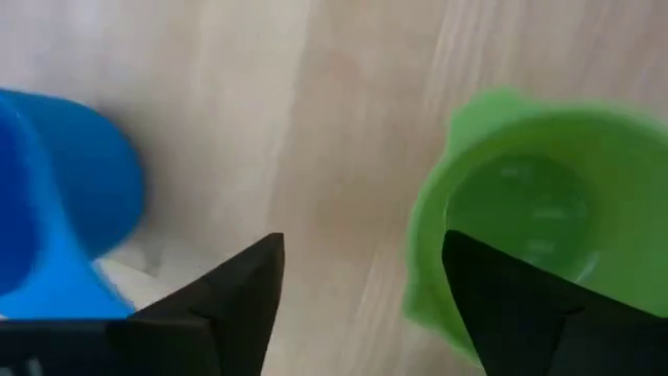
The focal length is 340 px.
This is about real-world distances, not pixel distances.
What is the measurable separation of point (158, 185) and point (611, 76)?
17.4 cm

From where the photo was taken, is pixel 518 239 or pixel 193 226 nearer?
pixel 518 239

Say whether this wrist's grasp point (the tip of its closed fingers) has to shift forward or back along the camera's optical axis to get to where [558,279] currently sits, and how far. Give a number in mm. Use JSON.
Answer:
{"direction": "back", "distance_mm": 38}

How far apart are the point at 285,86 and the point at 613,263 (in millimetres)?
124

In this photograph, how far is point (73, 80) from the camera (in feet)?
0.498

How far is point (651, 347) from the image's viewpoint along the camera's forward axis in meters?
0.044

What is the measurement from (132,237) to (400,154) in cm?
12.8

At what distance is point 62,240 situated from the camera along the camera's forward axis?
0.106 meters

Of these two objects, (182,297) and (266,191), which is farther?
(266,191)

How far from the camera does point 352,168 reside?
12.7 centimetres

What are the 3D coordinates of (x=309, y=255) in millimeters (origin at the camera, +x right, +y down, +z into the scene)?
(-11, 26, 136)

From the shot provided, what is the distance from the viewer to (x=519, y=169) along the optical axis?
0.366 ft

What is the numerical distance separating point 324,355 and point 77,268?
95mm

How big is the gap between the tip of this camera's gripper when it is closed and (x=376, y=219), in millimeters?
21

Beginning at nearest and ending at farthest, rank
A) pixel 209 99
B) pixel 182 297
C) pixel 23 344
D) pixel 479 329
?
1. pixel 23 344
2. pixel 182 297
3. pixel 479 329
4. pixel 209 99

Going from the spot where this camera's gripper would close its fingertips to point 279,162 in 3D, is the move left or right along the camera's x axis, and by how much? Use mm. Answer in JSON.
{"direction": "left", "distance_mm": 33}

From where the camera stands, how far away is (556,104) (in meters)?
0.108

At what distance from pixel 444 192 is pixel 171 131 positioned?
0.114m

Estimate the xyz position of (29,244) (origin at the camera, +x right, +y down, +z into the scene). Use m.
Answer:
(-0.100, 0.017, 0.109)

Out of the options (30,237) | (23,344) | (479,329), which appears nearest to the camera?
(23,344)

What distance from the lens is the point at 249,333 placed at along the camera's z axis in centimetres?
7.4

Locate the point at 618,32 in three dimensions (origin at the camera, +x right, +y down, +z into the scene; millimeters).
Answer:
(86, -49, 102)

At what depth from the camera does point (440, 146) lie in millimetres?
119

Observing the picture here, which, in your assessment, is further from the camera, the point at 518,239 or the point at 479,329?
the point at 518,239

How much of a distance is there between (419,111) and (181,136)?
0.322ft

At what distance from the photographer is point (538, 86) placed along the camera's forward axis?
10.9 centimetres

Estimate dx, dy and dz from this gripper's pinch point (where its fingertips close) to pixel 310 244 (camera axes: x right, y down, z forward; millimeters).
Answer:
(-21, 2, 26)
